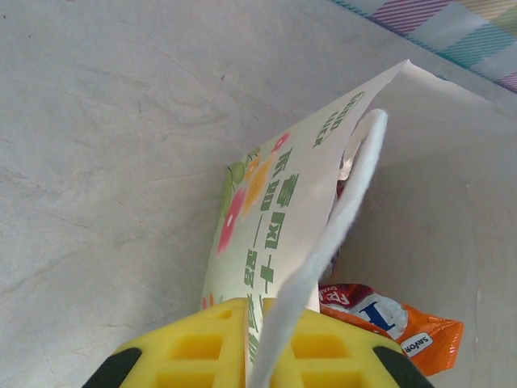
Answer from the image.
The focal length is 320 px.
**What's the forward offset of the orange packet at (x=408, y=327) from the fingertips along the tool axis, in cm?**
6.6 centimeters

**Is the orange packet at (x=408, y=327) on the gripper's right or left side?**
right

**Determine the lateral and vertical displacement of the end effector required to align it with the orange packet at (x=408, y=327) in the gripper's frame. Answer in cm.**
right by 9.1 centimeters, down by 8.1 centimeters

